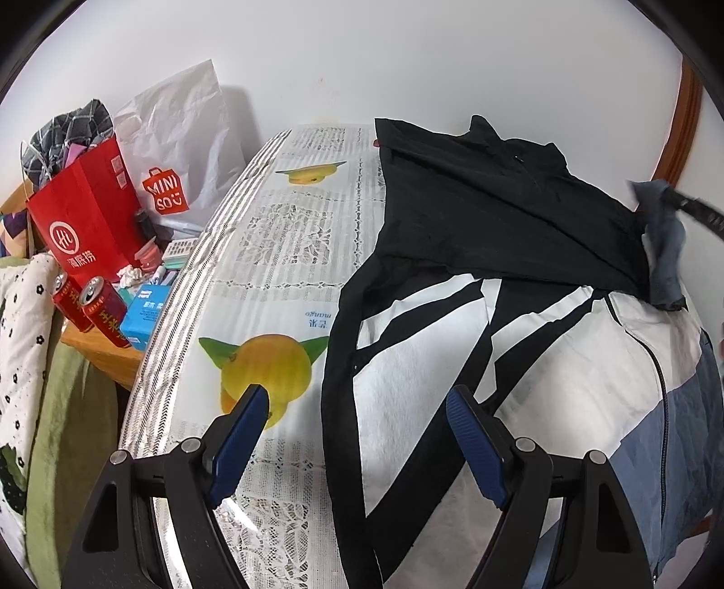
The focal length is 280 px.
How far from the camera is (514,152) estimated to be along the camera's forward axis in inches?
15.55

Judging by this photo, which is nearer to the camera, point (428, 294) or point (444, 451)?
point (444, 451)

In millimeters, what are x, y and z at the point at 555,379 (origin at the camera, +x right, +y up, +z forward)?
(130, -43, 146)

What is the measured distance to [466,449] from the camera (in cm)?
8.6

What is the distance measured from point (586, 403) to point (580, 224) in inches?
12.42

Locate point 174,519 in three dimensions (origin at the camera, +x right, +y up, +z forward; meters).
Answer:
(-0.042, -0.047, 0.039)

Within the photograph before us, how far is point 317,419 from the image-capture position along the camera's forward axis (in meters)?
0.141

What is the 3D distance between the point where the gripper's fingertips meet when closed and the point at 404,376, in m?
0.028

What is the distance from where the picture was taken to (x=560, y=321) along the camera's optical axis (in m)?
0.184

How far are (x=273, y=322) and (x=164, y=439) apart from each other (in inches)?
4.13

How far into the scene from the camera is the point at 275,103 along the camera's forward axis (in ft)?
1.245

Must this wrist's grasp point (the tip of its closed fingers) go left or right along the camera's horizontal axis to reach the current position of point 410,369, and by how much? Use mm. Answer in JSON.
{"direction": "right", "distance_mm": 29}

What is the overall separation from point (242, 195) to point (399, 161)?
0.185 m

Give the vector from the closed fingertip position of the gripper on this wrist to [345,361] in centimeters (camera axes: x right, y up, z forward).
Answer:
(-0.6, 1.0, 1.6)

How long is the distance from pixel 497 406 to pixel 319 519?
11.6 cm

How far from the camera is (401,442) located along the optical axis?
0.404 feet

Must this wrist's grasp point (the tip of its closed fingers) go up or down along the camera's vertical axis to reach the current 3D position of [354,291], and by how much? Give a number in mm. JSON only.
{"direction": "up", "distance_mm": 48}

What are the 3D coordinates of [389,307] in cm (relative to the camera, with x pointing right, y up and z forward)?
(2.0, 0.4, 17.7)

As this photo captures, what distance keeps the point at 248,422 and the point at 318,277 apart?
12.9 centimetres

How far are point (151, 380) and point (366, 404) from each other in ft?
0.463

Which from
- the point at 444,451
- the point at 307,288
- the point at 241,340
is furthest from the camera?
the point at 307,288

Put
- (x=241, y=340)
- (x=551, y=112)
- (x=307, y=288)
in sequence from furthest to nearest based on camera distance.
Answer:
(x=551, y=112) > (x=307, y=288) > (x=241, y=340)

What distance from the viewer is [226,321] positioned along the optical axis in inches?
6.78

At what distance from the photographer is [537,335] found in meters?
0.167

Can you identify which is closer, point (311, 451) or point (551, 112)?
point (311, 451)

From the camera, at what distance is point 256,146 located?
17.57 inches

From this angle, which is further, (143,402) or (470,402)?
(143,402)
